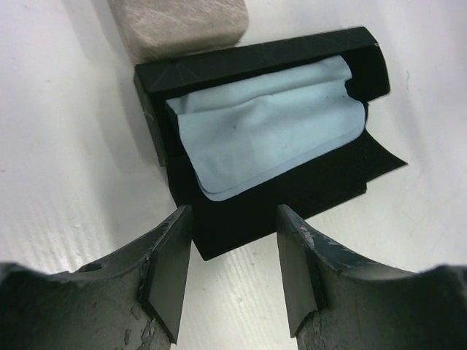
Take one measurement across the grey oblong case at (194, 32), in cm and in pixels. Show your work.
Actual span ≈ 6.3 cm
Edge pixels: (121, 32), (244, 32)
Span in pixels = 244 − 121 = 123 px
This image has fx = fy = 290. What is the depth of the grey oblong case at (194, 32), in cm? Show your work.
Depth = focal length × actual span / span in pixels = 290 × 6.3 / 123 = 14.9 cm
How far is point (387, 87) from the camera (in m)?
0.202
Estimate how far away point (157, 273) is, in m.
0.082
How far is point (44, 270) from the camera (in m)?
0.138
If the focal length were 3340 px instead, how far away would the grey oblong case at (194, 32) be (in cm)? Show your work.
Depth = focal length × actual span / span in pixels = 3340 × 6.3 / 123 = 171.1 cm
